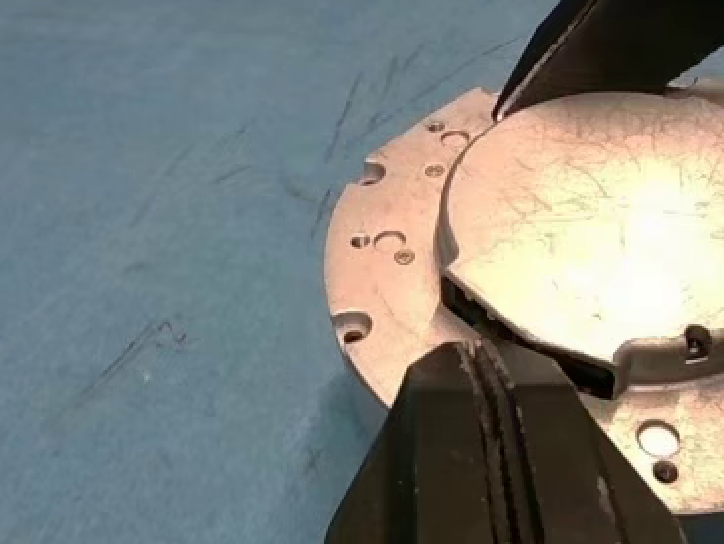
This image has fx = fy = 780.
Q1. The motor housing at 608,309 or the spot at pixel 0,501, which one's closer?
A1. motor housing at 608,309

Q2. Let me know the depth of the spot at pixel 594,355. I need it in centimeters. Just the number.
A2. 9.6

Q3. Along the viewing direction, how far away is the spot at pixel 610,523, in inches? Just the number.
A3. 2.5

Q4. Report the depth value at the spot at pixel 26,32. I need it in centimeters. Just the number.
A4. 29.9

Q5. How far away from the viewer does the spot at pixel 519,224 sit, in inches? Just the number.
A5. 4.5

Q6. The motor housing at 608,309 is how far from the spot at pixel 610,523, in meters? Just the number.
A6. 0.044

